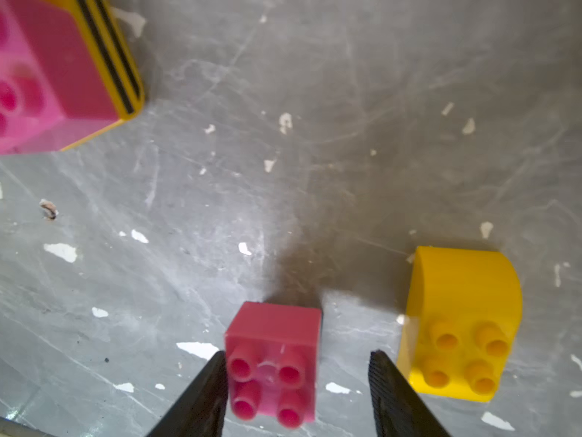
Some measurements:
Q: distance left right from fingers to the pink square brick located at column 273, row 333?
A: Left: 9 mm.
